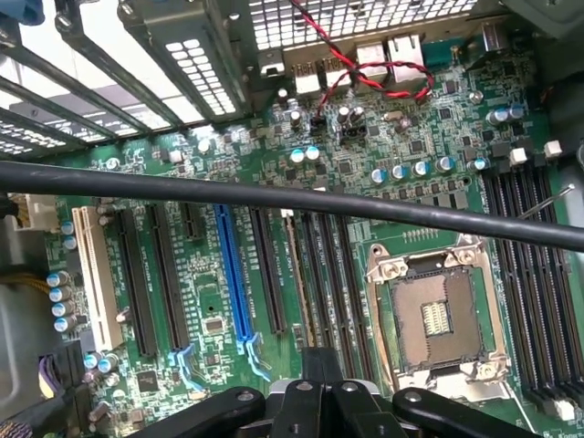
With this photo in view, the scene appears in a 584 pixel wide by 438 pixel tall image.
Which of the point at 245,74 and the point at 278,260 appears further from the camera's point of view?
the point at 278,260

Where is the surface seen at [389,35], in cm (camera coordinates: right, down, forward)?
(5.2, -10.0, 19.0)

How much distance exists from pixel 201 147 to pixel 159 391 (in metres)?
0.155

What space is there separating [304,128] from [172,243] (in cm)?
10.9

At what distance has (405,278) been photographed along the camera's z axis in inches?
8.57

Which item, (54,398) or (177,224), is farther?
(177,224)

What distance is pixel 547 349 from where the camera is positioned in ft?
0.715

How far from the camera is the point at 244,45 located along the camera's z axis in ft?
0.580

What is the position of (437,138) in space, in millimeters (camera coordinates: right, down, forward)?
(91, -53, 222)

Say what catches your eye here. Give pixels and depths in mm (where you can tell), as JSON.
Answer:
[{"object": "black cable", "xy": [275, 195]}, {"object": "ram", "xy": [298, 275], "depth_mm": 220}]

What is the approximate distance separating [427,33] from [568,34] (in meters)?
0.065

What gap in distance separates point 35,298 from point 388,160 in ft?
0.756

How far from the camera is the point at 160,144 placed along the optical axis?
0.225 m

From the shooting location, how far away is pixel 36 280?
0.215m

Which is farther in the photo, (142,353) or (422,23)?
(142,353)

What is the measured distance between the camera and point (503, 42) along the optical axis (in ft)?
0.643

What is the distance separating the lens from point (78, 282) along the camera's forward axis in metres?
0.222

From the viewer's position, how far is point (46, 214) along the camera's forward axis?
0.693ft
